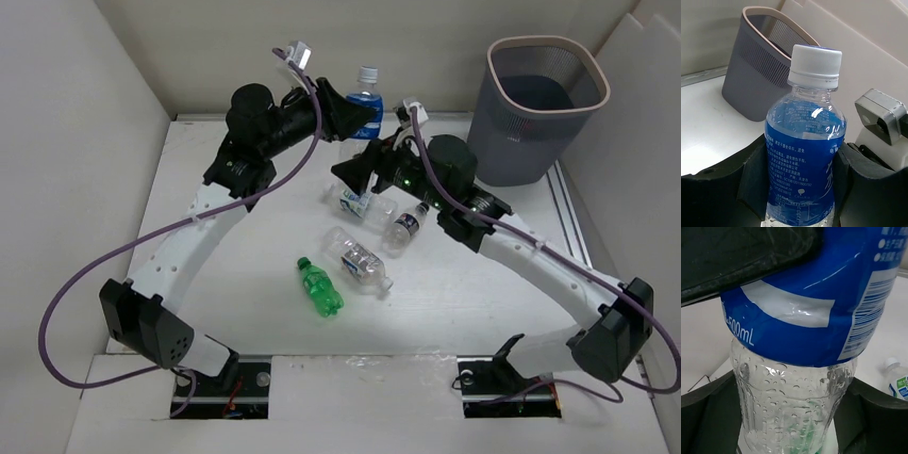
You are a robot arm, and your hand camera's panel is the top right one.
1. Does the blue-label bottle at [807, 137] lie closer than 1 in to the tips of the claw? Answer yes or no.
No.
